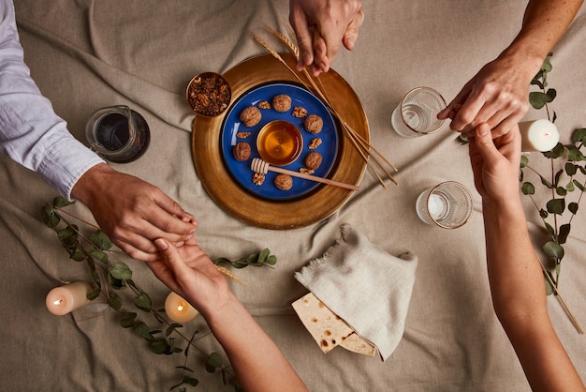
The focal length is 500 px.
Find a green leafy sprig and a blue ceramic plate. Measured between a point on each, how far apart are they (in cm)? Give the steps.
Green leafy sprig: at (557, 179), depth ≈ 94.6 cm
Blue ceramic plate: at (267, 117), depth ≈ 95.1 cm
Difference in the image plane ≈ 55.7 cm
Depth difference = 95.1 - 94.6 = 0.5 cm
Total distance = √(difference in the image plane² + depth difference²) = √(55.7² + 0.5²) = 55.7 cm
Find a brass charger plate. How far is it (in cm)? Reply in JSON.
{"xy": [278, 208], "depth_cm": 93.6}
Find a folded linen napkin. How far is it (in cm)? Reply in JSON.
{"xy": [364, 287], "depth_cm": 90.9}
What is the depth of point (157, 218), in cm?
78.7
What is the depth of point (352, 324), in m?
0.891
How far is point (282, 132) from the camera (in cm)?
95.5
